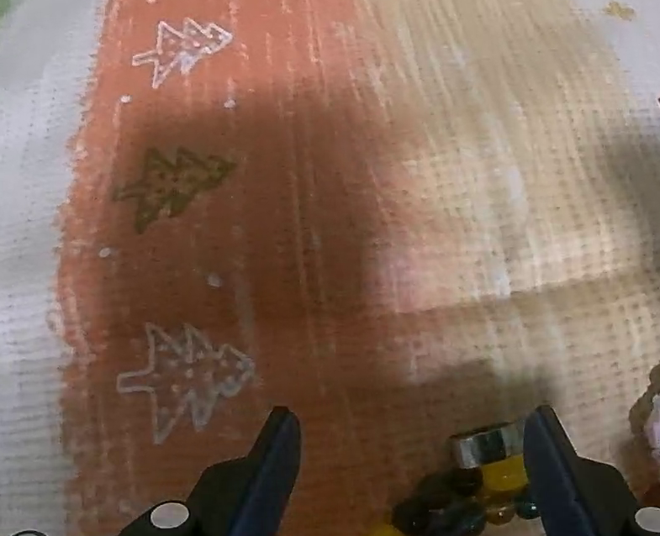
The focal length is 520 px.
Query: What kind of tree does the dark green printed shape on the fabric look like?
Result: A Christmas or pine tree
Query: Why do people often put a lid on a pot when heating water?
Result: A lid traps heat and steam, so the water boils faster.
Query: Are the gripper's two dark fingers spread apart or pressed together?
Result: Spread apart (open)
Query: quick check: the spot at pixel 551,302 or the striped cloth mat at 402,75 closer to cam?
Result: The spot at pixel 551,302.
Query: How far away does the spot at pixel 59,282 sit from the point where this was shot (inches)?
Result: Around 6.1 inches.
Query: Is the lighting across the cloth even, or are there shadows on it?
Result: The lighting is uneven, with soft dark shadows falling across the cloth.
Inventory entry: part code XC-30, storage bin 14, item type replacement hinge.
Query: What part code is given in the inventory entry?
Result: The part code in the entry is XC-30.
